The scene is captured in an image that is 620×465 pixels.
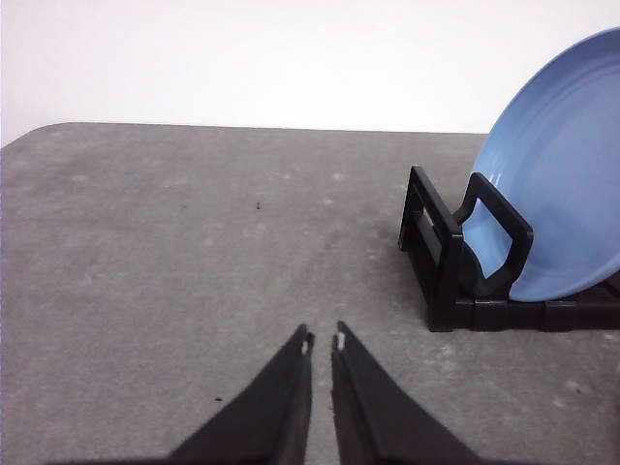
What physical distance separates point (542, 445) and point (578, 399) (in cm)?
4.8

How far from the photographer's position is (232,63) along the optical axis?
67.4cm

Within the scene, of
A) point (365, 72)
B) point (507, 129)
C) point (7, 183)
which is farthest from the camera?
point (365, 72)

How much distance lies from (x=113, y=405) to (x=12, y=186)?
36.3 centimetres

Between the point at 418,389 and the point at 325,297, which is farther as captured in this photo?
the point at 325,297

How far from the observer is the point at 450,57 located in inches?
26.74

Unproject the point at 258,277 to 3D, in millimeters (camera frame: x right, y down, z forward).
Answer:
(-53, 37, 360)

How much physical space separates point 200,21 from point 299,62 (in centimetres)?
15.4

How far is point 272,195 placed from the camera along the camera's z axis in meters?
0.499

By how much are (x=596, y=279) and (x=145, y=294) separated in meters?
0.303

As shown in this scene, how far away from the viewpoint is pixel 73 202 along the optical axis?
461mm

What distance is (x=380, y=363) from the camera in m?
0.284

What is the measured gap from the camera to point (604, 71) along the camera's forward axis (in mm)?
321

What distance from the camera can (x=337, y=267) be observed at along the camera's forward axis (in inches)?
14.85

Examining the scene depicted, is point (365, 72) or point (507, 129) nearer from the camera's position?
point (507, 129)

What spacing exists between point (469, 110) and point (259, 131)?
0.343 m

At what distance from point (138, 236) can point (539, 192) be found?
1.150 feet

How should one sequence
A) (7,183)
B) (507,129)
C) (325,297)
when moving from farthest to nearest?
1. (7,183)
2. (507,129)
3. (325,297)

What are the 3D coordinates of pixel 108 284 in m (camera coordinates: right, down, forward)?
(-0.167, 0.041, 0.343)

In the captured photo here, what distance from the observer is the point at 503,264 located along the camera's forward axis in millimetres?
328

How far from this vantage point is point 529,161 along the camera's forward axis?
379 millimetres

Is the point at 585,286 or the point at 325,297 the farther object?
the point at 325,297

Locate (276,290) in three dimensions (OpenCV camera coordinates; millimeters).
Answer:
(-36, 46, 346)
